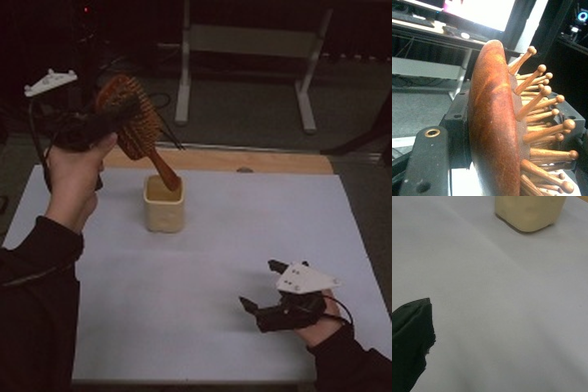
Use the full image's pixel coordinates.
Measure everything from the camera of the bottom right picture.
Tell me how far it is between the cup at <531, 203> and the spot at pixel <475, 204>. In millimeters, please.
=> about 119 mm
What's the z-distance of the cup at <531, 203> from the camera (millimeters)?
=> about 271 mm
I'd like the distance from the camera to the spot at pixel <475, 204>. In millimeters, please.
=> about 356 mm
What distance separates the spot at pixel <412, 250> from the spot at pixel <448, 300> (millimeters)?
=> about 92 mm
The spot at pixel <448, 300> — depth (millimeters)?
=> about 221 mm
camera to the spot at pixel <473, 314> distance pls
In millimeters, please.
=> about 212 mm
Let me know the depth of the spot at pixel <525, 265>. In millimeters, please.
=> about 267 mm
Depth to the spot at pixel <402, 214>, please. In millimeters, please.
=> about 317 mm
